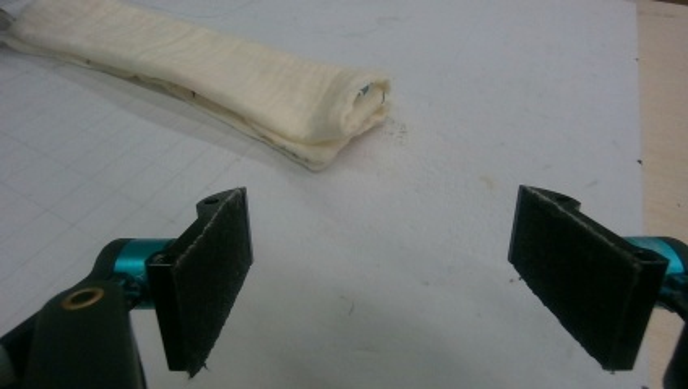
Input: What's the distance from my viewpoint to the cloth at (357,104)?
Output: about 17.9 centimetres
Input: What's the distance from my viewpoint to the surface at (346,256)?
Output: about 15.2 centimetres
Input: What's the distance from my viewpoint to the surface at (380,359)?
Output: about 12.5 centimetres
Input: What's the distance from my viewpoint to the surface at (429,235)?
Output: about 15.9 centimetres
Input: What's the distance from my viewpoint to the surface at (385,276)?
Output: about 14.6 centimetres
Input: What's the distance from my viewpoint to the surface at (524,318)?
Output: about 13.4 centimetres
